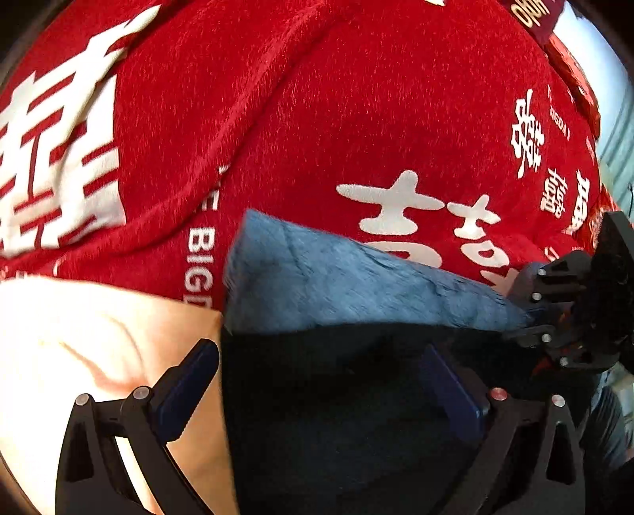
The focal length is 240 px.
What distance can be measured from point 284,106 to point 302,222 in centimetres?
14.2

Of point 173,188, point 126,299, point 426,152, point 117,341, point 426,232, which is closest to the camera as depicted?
point 117,341

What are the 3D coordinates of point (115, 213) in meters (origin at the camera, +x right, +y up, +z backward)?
(-0.250, 0.070, -0.217)

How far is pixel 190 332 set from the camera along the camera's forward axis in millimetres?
205

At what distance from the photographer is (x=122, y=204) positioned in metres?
0.218

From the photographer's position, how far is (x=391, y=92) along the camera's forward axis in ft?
0.740

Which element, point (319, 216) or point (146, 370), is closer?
point (146, 370)

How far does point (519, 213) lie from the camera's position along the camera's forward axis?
1.359ft

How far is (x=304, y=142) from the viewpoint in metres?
0.243

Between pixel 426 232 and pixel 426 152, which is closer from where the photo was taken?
pixel 426 152

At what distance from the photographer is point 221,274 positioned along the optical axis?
269 millimetres

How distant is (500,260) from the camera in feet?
1.156

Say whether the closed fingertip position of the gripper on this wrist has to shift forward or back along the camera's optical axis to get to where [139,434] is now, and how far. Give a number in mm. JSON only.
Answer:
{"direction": "back", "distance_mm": 84}

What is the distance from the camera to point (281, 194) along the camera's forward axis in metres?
0.269

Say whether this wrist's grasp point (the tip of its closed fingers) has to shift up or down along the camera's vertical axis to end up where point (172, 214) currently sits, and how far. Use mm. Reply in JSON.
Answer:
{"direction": "up", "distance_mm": 93}

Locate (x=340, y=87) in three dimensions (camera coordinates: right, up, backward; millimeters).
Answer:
(23, 203, -215)

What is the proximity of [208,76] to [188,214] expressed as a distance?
0.157 metres

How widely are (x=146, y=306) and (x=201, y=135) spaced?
0.620ft

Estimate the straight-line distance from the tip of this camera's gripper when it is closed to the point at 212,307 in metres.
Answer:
0.163

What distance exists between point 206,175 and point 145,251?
0.383 ft

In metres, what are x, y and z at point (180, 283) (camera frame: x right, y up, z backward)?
(-0.156, -0.015, -0.243)

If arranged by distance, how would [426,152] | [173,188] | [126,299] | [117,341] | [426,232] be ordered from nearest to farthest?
[117,341] → [126,299] → [173,188] → [426,152] → [426,232]

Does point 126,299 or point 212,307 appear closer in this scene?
point 126,299

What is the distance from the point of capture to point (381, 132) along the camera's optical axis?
0.827ft

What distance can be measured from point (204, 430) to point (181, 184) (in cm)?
24.6

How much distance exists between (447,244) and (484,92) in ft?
0.889

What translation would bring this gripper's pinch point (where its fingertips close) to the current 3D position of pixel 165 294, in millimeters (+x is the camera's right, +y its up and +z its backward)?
(-167, 8, -97)
